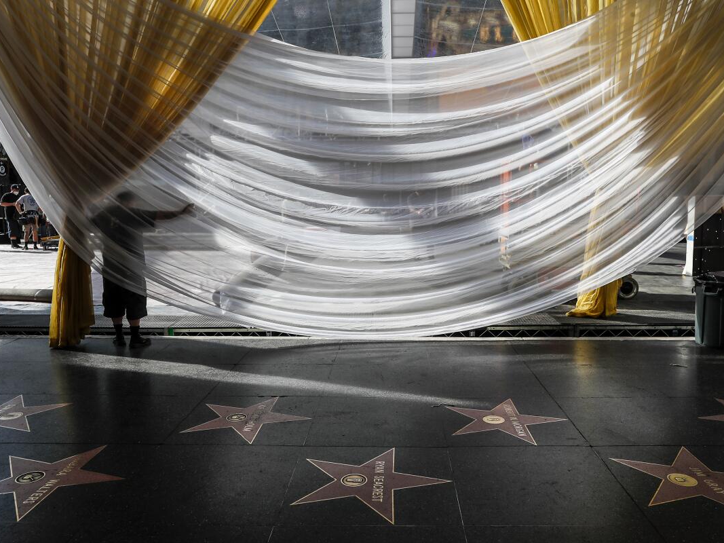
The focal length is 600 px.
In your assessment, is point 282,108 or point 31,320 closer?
point 282,108

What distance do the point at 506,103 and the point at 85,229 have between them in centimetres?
274

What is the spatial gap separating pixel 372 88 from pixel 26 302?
16.8ft

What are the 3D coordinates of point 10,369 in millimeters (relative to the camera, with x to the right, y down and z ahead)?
(-2440, 681, 4237)

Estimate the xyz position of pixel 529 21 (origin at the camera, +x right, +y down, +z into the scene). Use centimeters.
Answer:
(129, -192, 458)

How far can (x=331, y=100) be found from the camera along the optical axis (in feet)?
12.0

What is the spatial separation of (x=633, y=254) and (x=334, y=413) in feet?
6.77

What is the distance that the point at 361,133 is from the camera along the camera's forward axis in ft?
12.0

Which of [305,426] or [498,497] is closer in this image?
[498,497]

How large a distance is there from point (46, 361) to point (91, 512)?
7.93 feet

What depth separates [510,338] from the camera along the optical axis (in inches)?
196

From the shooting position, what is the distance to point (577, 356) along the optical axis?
14.5ft

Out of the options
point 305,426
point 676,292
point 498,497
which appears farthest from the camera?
point 676,292

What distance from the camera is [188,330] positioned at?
5241mm

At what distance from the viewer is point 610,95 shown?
3.51 meters

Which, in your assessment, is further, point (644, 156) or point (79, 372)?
point (79, 372)

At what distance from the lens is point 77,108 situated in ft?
11.9

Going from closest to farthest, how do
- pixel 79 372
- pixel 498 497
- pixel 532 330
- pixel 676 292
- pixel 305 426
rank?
pixel 498 497 < pixel 305 426 < pixel 79 372 < pixel 532 330 < pixel 676 292

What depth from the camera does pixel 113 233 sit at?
12.6 feet

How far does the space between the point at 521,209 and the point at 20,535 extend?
296 cm

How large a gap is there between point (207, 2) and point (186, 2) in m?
0.13

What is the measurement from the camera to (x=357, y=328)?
3930 mm

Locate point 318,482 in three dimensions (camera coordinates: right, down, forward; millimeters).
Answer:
(-184, 896, 2560)
